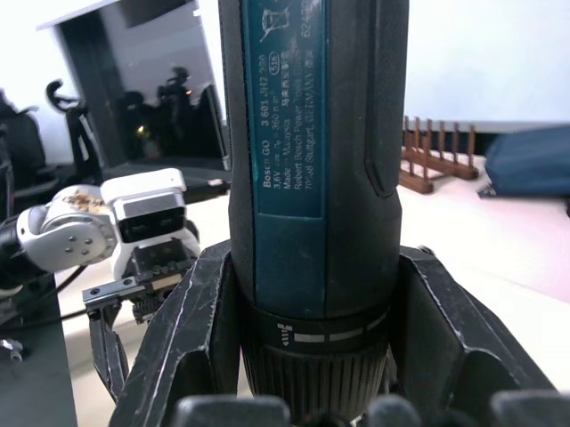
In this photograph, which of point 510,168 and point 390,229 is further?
point 510,168

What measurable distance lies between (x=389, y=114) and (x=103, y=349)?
0.195 metres

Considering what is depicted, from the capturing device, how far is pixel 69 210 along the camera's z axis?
11.04 inches

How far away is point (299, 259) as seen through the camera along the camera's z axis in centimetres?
6.5

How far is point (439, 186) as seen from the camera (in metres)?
0.615

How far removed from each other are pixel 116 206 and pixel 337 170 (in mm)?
188

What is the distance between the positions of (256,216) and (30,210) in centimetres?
30.6

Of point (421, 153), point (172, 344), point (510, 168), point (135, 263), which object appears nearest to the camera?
point (172, 344)

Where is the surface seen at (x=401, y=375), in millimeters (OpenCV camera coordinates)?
(26, 36, 78)

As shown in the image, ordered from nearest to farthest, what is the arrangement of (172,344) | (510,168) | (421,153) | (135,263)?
(172,344)
(135,263)
(510,168)
(421,153)

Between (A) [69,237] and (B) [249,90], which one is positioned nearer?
(B) [249,90]

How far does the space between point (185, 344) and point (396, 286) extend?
48 millimetres

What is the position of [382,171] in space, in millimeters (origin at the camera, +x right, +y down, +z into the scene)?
(17, -8, 64)

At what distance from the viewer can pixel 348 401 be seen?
7.9 centimetres

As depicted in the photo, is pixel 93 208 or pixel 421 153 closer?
pixel 93 208

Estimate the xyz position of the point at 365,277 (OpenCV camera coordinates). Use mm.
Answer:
(15, 12, 68)

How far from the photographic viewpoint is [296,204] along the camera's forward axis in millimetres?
63

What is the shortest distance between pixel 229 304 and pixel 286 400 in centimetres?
2.8

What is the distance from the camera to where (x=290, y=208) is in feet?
0.208

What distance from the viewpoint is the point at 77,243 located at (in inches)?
11.28

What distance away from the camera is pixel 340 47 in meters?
0.057

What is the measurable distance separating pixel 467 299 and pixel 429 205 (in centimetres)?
52.6

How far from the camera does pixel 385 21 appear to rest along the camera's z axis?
59mm
